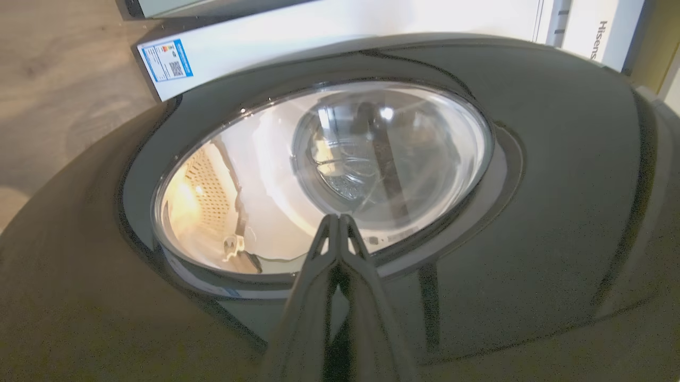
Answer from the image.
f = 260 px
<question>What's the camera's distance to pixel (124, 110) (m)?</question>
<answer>approximately 0.493 meters</answer>
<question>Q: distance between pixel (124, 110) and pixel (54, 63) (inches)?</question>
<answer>approximately 4.8 inches</answer>
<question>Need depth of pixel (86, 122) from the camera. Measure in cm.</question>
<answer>approximately 43.6 centimeters</answer>
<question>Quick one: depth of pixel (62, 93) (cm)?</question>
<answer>approximately 40.4 centimeters</answer>
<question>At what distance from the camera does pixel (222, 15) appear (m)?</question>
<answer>approximately 0.413 meters</answer>
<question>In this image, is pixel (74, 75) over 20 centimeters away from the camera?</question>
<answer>yep</answer>
